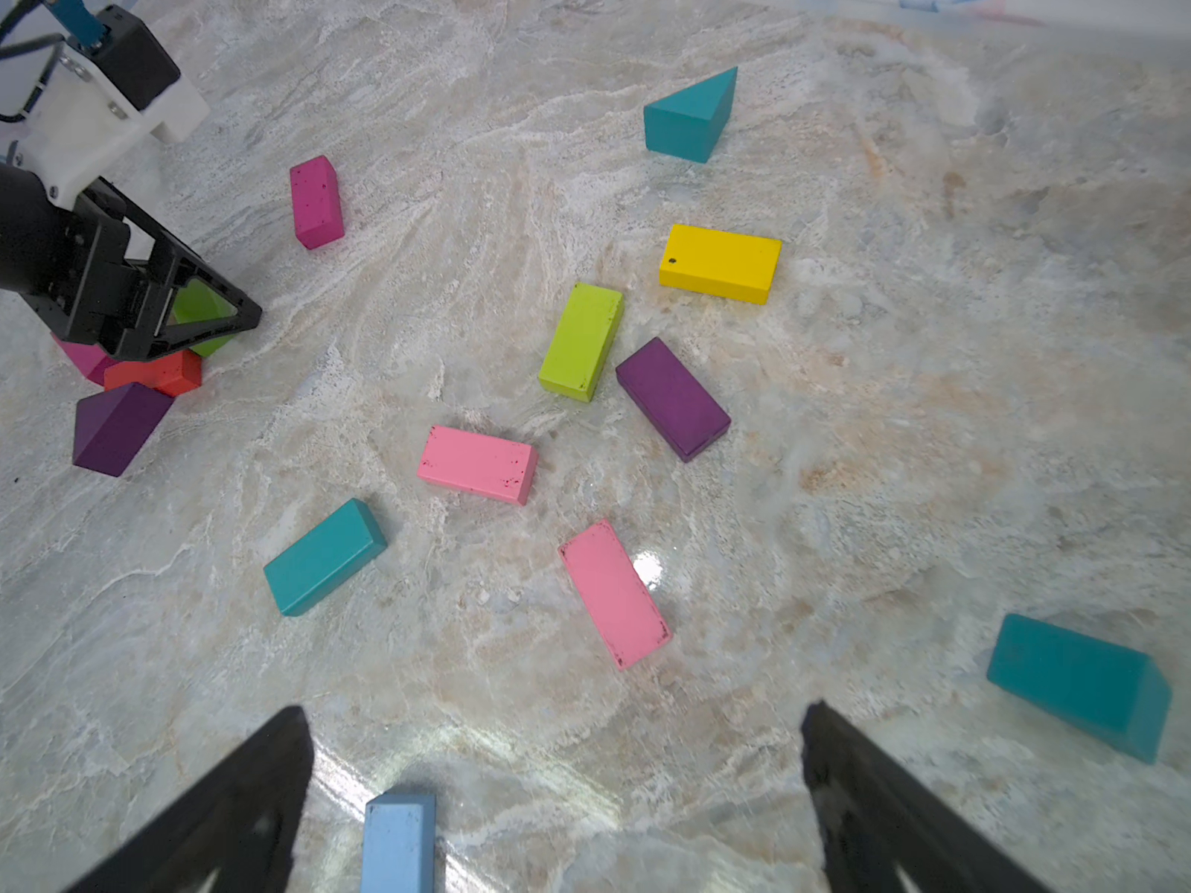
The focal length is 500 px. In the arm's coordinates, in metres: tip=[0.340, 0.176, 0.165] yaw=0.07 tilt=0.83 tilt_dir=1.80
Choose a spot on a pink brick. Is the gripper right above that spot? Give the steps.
Pink brick: at (632, 627)
Going straight down, the gripper lands at: (619, 681)
Gap right in the image: about 0.008 m
Gap up in the image: about 0.022 m
Image right, in the arm's axes = (cos(yaw), sin(yaw)) = (cos(0.07), sin(0.07)) = (0.998, 0.070)
Image up, in the arm's axes = (-sin(yaw), cos(yaw)) = (-0.070, 0.998)
Move = gap right * image right + gap up * image up = 0.008 * (0.998, 0.070) + 0.022 * (-0.070, 0.998) = (0.006, 0.023) m
Goal = tip + move = (0.340, 0.176) + (0.006, 0.023) = (0.346, 0.199) m
Distance to move = sqrt(0.006^2 + 0.023^2) = 0.024 m
Lined up (within 0.02 m)? 0.024 >= 0.02, so no
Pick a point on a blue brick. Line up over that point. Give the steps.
Blue brick: at (399, 835)
Going straight down, the gripper lands at: (619, 681)
Gap right in the image: about -0.097 m
Gap up in the image: about -0.060 m
Image right, in the arm's axes = (cos(yaw), sin(yaw)) = (cos(0.07), sin(0.07)) = (0.998, 0.070)
Image up, in the arm's axes = (-sin(yaw), cos(yaw)) = (-0.070, 0.998)
Move = gap right * image right + gap up * image up = -0.097 * (0.998, 0.070) + (-0.060) * (-0.070, 0.998) = (-0.093, -0.067) m
Goal = tip + move = (0.340, 0.176) + (-0.093, -0.067) = (0.247, 0.109) m
Distance to move = sqrt((-0.093)^2 + (-0.067)^2) = 0.115 m
Lined up before the move (within 0.02 m)? 0.115 >= 0.02, so no
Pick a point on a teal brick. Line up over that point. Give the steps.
Teal brick: at (1089, 680)
Going straight down, the gripper lands at: (619, 681)
Gap right in the image: about 0.180 m
Gap up in the image: about 0.005 m
Image right, in the arm's axes = (cos(yaw), sin(yaw)) = (cos(0.07), sin(0.07)) = (0.998, 0.070)
Image up, in the arm's axes = (-sin(yaw), cos(yaw)) = (-0.070, 0.998)
Move = gap right * image right + gap up * image up = 0.180 * (0.998, 0.070) + 0.005 * (-0.070, 0.998) = (0.179, 0.018) m
Goal = tip + move = (0.340, 0.176) + (0.179, 0.018) = (0.519, 0.194) m
Distance to move = sqrt(0.179^2 + 0.018^2) = 0.180 m
Lined up before the move (within 0.02 m)? 0.180 >= 0.02, so no
